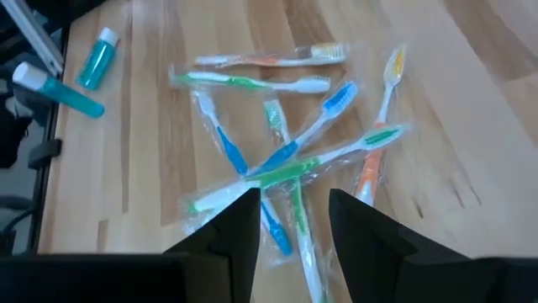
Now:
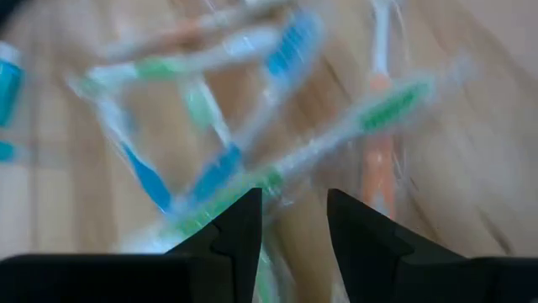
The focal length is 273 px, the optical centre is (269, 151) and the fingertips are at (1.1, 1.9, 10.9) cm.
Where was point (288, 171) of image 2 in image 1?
[321, 162]
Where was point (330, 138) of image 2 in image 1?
[348, 148]
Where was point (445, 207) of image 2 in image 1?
[399, 193]
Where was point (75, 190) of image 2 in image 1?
[163, 149]
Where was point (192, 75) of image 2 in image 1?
[268, 93]
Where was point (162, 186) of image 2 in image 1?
[242, 157]
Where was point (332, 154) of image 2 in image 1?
[347, 156]
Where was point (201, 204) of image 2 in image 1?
[266, 173]
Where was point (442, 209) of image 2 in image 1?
[397, 194]
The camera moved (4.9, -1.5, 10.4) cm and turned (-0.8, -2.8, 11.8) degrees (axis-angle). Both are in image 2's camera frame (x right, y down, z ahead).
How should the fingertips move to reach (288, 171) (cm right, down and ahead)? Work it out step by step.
Same point in image 1: (321, 162)
Lens distortion: small
Corrected for the turn = (321, 162) rotated by (0.8, 2.8, -11.8) degrees = (336, 146)
Shift in x = 336 - 288 = 48 px
Pixels from centre = 336 - 269 = 67 px
Depth = (focal length * move right - pixels from centre * move ahead) / shift = (273 * 4.9 - 67 * 10.4) / 48 = (1337.7 - 696.8) / 48 = 640.9 / 48 = 13.4 cm
Right of the camera = (x - centre x) * depth / focal length = (288 - 269) * 13.4 / 273 = 0.9 cm
Down from the camera = (y - centre y) * depth / focal length = (171 - 151) * 13.4 / 273 = 1.0 cm
From the fingertips = (right, down, depth) - fingertips = (0.9, 1.0, 13.4) - (1.1, 1.9, 10.9) = (-0.2, -0.9, 2.5) cm
If I closed now, would that point be between the fingertips? no
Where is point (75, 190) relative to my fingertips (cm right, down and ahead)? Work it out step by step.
Same point in image 1: (163, 149)
Lens distortion: small
Corrected for the turn = (163, 149) rotated by (0.8, 2.8, -11.8) degrees = (179, 165)
Shift in x = 179 - 75 = 104 px
Pixels from centre = 179 - 269 = -90 px
Depth = (focal length * move right - pixels from centre * move ahead) / shift = (273 * 4.9 - (-90) * 10.4) / 104 = (1337.7 - (-936)) / 104 = 2273.7 / 104 = 21.9 cm
Right of the camera: about -15.8 cm
Down from the camera: about 3.1 cm
From the fingertips = (right, down, depth) - fingertips = (-15.8, 3.1, 21.9) - (1.1, 1.9, 10.9) = (-16.9, 1.2, 11.0) cm
If I closed now, would that point be between the fingertips? no
